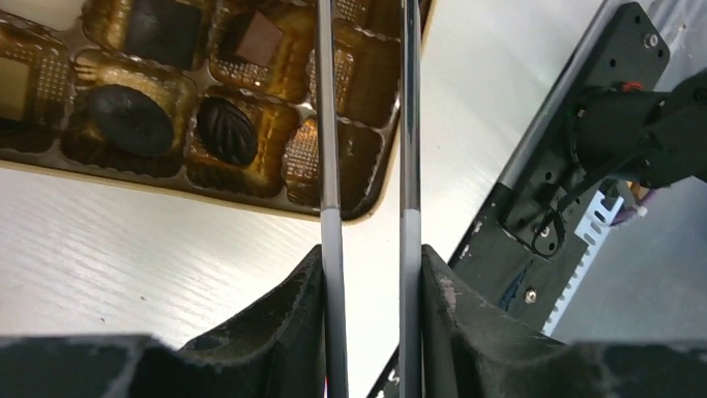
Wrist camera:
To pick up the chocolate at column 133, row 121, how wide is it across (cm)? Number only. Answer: 2.4
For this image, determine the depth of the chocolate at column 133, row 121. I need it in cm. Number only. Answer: 18.4
